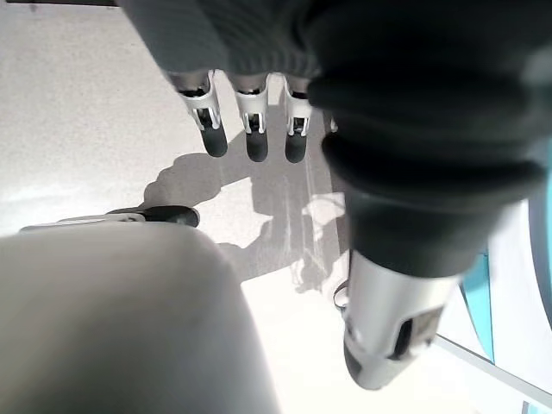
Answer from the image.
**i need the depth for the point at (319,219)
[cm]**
73.9cm

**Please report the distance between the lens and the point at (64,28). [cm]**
51.9cm

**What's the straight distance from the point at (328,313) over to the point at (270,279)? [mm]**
210mm

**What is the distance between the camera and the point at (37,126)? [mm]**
516mm

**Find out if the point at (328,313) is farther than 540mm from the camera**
yes

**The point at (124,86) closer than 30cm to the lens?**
no

